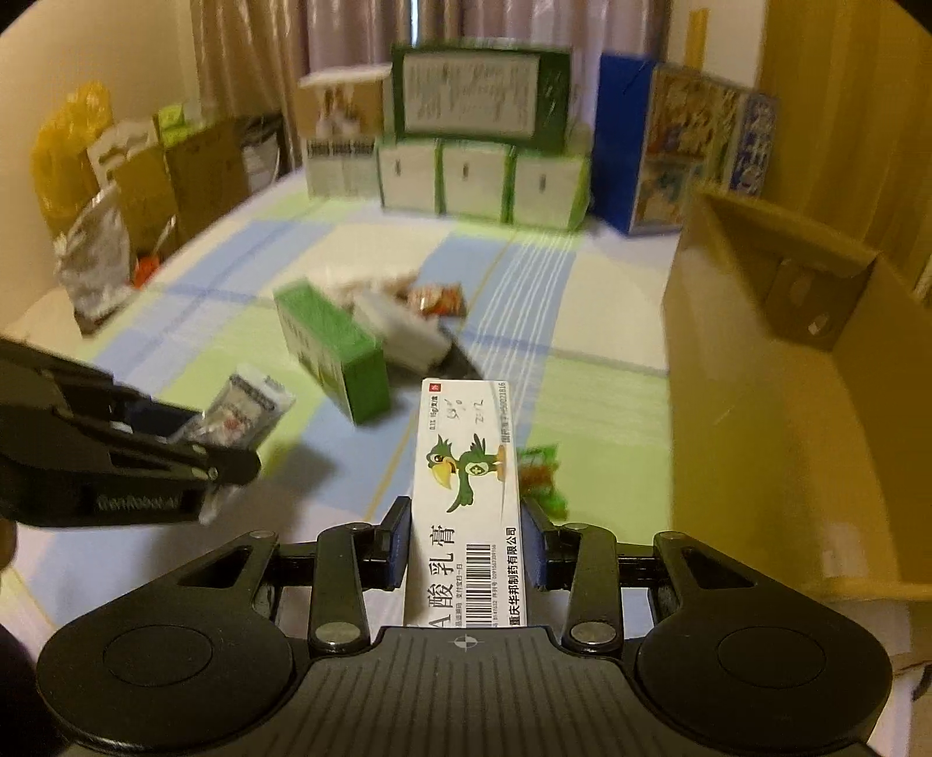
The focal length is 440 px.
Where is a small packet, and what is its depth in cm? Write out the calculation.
Position in the image: (431, 298)
Opposite edges: (406, 300), (464, 300)
Apparent size = 464 − 406 = 58 px
True size ≈ 4.8 cm
Depth = focal length × true size ÷ apparent size = 440 × 4.8 ÷ 58 = 36.4 cm
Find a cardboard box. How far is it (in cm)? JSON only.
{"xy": [464, 553], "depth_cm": 12.5}
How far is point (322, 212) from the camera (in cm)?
52.7
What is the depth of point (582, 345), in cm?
34.1
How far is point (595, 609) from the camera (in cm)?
6.4
